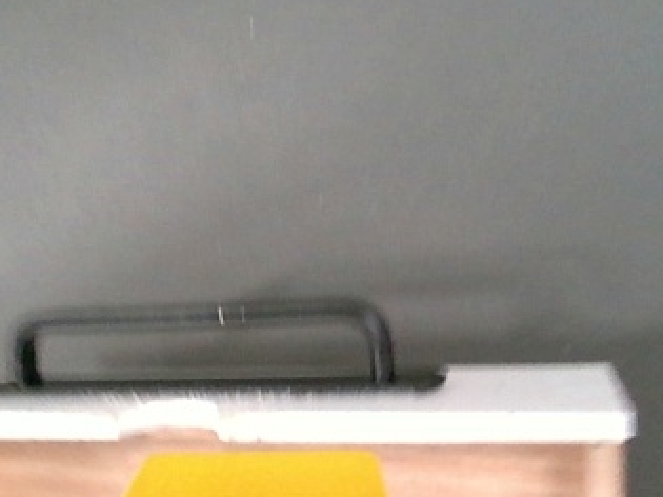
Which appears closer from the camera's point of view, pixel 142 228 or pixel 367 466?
pixel 367 466

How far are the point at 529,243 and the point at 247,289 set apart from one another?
15.6 cm

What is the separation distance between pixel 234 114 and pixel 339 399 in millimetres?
193

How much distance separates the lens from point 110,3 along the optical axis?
1.501 feet

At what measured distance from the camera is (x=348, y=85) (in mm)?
438

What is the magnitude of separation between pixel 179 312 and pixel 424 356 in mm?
142

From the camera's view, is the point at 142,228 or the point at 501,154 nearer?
the point at 501,154

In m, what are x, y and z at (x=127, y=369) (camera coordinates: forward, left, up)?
(0.481, 0.123, -0.073)

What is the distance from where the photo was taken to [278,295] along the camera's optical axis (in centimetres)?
45.9

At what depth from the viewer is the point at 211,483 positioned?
14.6 cm

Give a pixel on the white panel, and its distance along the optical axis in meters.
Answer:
(226,405), 0.330 meters

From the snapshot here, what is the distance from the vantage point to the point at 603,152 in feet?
1.372

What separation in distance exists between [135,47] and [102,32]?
0.021 meters

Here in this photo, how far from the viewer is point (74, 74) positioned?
0.466 metres

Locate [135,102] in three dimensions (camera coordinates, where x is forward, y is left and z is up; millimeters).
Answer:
(462, 110, 81)

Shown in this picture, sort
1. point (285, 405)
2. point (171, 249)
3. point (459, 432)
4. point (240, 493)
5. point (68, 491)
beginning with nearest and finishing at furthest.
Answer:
point (240, 493) → point (459, 432) → point (285, 405) → point (68, 491) → point (171, 249)

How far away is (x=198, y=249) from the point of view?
0.465m

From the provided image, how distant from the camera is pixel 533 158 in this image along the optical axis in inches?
16.72
